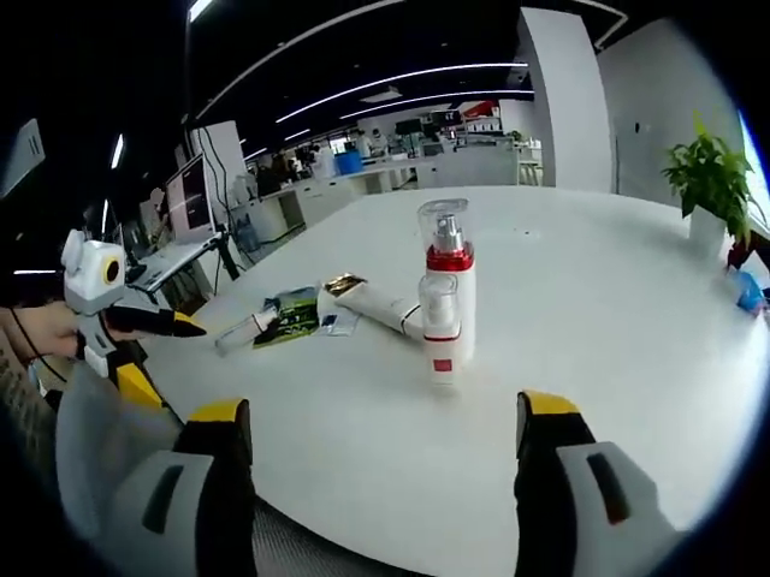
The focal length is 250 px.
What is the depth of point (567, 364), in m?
0.210
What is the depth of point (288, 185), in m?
3.522
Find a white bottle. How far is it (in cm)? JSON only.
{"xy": [442, 329], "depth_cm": 17.6}
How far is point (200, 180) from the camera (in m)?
0.513
